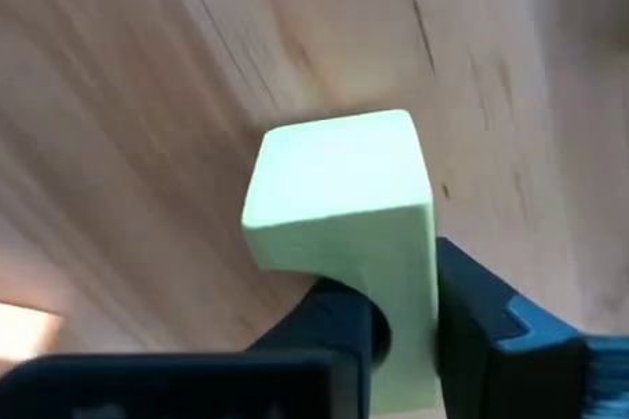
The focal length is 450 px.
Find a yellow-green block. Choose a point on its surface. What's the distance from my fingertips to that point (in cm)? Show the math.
Where the fingertips would meet: pixel (397, 257), depth ≈ 10.9 cm
Yellow-green block: pixel (338, 223), depth ≈ 6.9 cm
Forward = object depth − fingertip depth = 6.9 − 10.9 = -4.0 cm
Right of the fingertips ≈ -1.3 cm
Down from the fingertips ≈ -1.2 cm
Distance = √(forward² + right² + down²) = √((-4.0)² + (-1.3)² + (-1.2)²) = 4.4 cm
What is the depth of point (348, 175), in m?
0.075
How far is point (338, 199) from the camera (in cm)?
7.0
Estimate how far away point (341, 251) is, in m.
0.072
